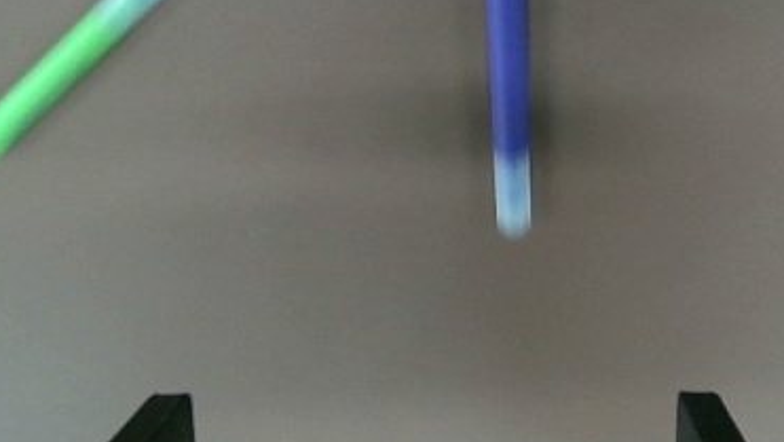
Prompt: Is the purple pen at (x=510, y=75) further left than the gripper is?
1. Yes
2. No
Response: 2.

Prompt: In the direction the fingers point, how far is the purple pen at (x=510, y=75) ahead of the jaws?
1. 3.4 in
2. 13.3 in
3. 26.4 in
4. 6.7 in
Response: 4.

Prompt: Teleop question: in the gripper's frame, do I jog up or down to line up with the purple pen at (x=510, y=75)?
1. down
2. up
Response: 2.

